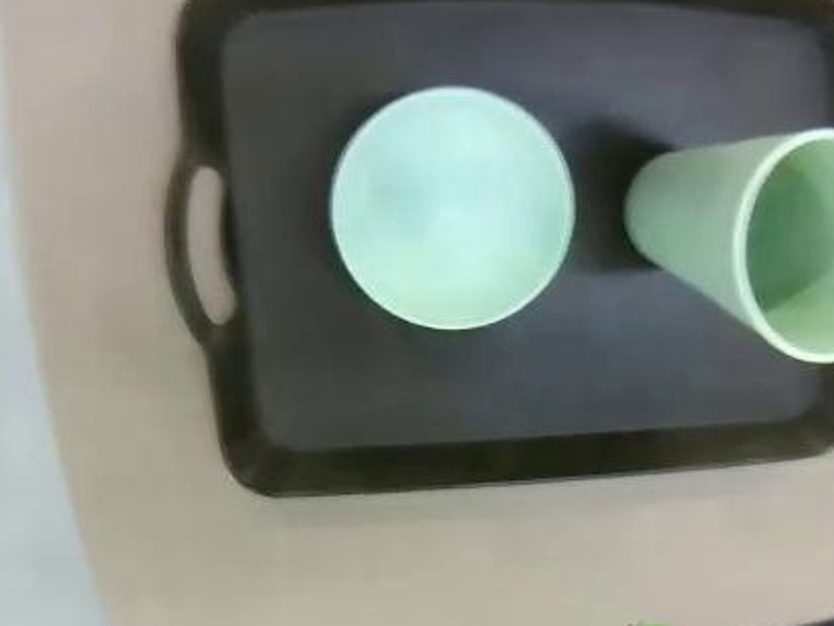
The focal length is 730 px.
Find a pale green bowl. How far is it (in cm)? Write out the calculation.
Position in the image: (451, 184)
Edges: (452, 87), (452, 328)
Size in pixels = 328 − 87 = 241 px
Physical size ≈ 12.6 cm
Depth = focal length × physical size / size in pixels = 730 × 12.6 / 241 = 38.2 cm
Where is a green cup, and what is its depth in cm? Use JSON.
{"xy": [792, 231], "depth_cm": 32.0}
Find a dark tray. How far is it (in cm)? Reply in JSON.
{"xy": [618, 376], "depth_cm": 45.2}
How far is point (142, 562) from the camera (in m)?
0.470
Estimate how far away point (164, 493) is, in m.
0.455
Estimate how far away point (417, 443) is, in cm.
45.2
